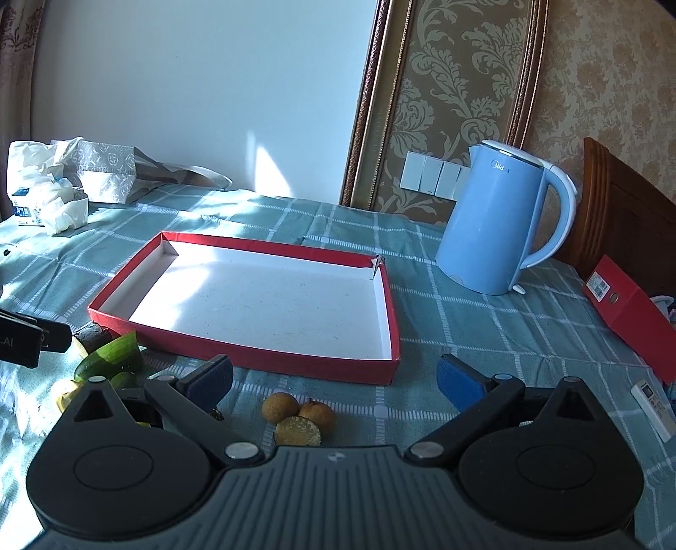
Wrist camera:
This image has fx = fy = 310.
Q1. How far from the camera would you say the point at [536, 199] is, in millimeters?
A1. roughly 399 millimeters

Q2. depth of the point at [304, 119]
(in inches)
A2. roughly 28 inches

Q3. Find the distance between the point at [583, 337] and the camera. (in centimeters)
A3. roughly 41 centimeters

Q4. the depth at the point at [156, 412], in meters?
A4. roughly 0.07 meters

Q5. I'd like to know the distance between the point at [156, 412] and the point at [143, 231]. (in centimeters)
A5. roughly 48 centimeters

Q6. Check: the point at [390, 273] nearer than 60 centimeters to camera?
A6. yes

